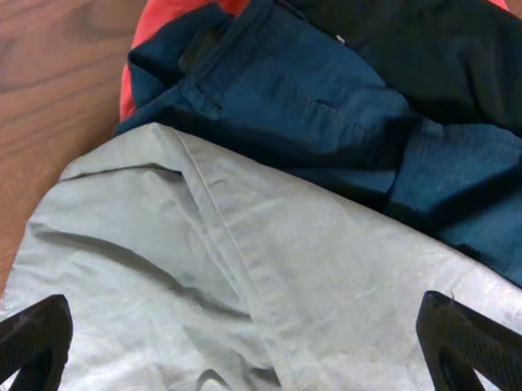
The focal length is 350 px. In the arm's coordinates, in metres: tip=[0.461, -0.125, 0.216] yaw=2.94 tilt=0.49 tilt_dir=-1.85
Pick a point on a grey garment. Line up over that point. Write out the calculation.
Grey garment: at (243, 284)
Where the gripper would land: (233, 262)
Error right in the picture ≈ 0.006 m
Error up in the picture ≈ -0.013 m
Picture right, in the arm's axes = (cos(yaw), sin(yaw)) = (cos(2.94), sin(2.94)) = (-0.980, 0.200)
Picture up, in the arm's axes = (-sin(yaw), cos(yaw)) = (-0.200, -0.980)
Move = error right × picture right + error up × picture up = 0.006 × (-0.980, 0.200) + (-0.013) × (-0.200, -0.980) = (-0.003, 0.014) m
Goal = tip + move = (0.461, -0.125) + (-0.003, 0.014) = (0.458, -0.111) m
Distance to move = √((-0.003)² + 0.014²) = 0.014 m
Lined up before moving (within 0.02 m)? 0.014 < 0.02, so yes
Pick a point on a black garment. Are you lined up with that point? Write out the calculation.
Black garment: at (475, 70)
Where the gripper would land: (233, 262)
Error right in the picture ≈ 0.221 m
Error up in the picture ≈ 0.164 m
Picture right, in the arm's axes = (cos(yaw), sin(yaw)) = (cos(2.94), sin(2.94)) = (-0.980, 0.200)
Picture up, in the arm's axes = (-sin(yaw), cos(yaw)) = (-0.200, -0.980)
Move = error right × picture right + error up × picture up = 0.221 × (-0.980, 0.200) + 0.164 × (-0.200, -0.980) = (-0.249, -0.117) m
Goal = tip + move = (0.461, -0.125) + (-0.249, -0.117) = (0.212, -0.242) m
Distance to move = √((-0.249)² + (-0.117)²) = 0.275 m
Lined up (within 0.02 m)? 0.275 ≥ 0.02, so no
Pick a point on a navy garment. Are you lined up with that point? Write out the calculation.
Navy garment: at (277, 93)
Where the gripper would land: (233, 262)
Error right in the picture ≈ 0.034 m
Error up in the picture ≈ 0.125 m
Picture right, in the arm's axes = (cos(yaw), sin(yaw)) = (cos(2.94), sin(2.94)) = (-0.980, 0.200)
Picture up, in the arm's axes = (-sin(yaw), cos(yaw)) = (-0.200, -0.980)
Move = error right × picture right + error up × picture up = 0.034 × (-0.980, 0.200) + 0.125 × (-0.200, -0.980) = (-0.058, -0.116) m
Goal = tip + move = (0.461, -0.125) + (-0.058, -0.116) = (0.403, -0.241) m
Distance to move = √((-0.058)² + (-0.116)²) = 0.130 m
Lined up (within 0.02 m)? 0.130 ≥ 0.02, so no
